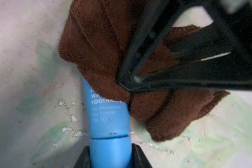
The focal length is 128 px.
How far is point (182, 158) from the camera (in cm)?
10.1
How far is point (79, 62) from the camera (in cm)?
8.5
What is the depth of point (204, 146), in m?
0.105
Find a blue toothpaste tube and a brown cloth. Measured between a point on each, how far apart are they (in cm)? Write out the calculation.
Blue toothpaste tube: pixel (106, 110), depth ≈ 8.2 cm
Brown cloth: pixel (100, 30), depth ≈ 7.9 cm
Gap in the image plane ≈ 4.7 cm
Depth gap = 8.2 − 7.9 = 0.3 cm
Straight-line distance = √(gap in the image plane² + depth gap²) = √(4.7² + 0.3²) = 4.7 cm
